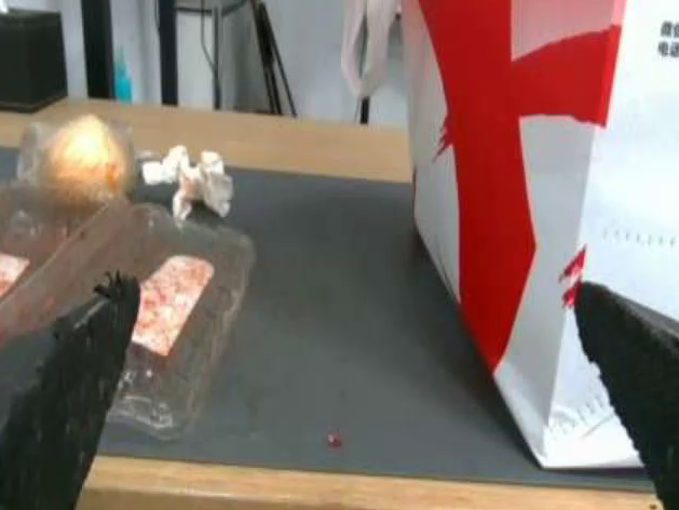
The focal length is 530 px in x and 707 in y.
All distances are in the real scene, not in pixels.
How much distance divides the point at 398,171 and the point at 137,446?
473mm

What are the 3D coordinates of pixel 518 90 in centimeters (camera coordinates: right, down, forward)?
(8.5, -5.9, 25.9)

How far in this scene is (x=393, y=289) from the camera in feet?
1.353

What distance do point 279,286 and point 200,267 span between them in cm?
6.2

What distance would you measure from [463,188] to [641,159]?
9.7cm

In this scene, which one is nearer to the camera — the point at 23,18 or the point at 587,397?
the point at 587,397

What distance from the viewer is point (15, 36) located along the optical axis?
722mm

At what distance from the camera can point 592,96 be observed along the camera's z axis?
229mm

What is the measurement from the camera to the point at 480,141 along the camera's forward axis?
290 mm

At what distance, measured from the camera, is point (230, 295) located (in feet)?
1.240

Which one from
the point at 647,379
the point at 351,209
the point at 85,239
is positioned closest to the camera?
the point at 647,379

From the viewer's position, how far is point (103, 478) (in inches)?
9.49

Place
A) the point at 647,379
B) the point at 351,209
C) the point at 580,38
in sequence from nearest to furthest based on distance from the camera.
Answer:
the point at 647,379
the point at 580,38
the point at 351,209

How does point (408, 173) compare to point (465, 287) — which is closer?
point (465, 287)

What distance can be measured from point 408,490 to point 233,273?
0.200 m

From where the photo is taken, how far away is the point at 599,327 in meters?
0.117

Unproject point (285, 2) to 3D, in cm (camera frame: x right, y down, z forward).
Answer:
(-30.4, -104.1, 294.5)

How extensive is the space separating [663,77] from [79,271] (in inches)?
14.15

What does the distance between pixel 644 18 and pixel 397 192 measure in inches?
14.97

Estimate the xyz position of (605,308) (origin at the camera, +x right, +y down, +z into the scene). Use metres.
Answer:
(0.057, 0.009, 0.115)

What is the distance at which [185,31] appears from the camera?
188.9 centimetres

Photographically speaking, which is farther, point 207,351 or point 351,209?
point 351,209

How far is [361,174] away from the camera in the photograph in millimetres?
650
